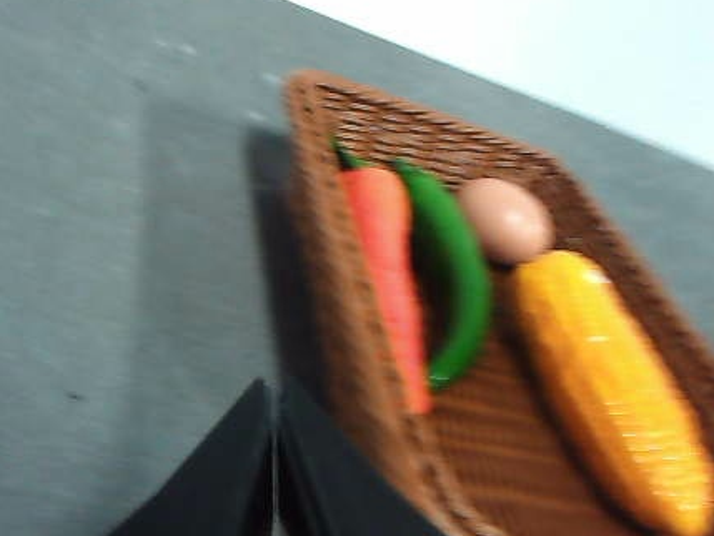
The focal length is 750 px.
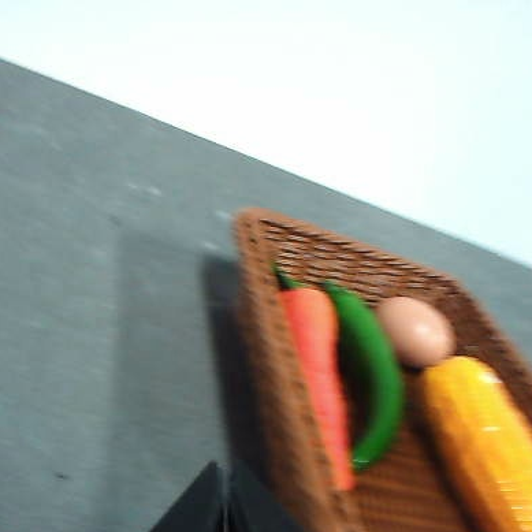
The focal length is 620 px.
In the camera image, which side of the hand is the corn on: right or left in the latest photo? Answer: Right.
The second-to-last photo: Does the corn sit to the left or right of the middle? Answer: Right.
